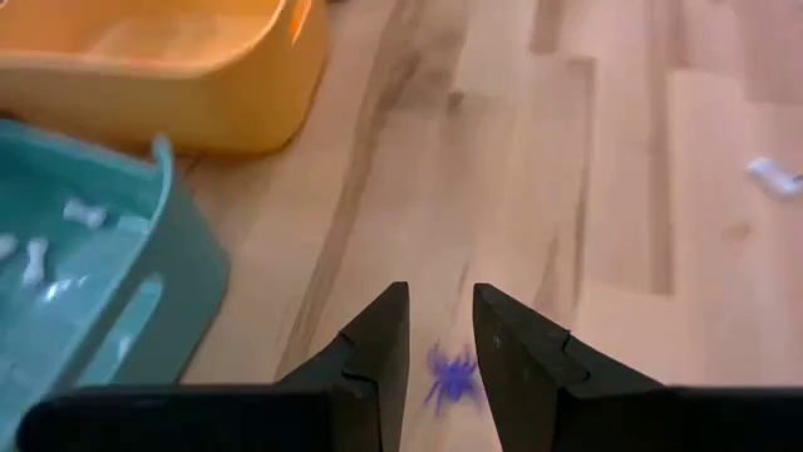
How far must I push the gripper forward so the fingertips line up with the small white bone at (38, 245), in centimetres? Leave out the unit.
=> 11.0
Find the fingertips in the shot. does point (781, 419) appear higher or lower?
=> lower
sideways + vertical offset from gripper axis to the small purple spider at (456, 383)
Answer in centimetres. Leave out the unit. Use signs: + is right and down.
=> 1.3, 7.1
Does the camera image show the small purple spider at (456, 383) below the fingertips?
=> yes
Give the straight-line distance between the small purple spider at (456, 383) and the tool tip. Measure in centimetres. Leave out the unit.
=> 8.8
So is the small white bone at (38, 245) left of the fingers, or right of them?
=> left
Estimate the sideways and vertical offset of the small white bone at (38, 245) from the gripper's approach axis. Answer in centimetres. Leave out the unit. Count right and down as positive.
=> -21.5, 2.9
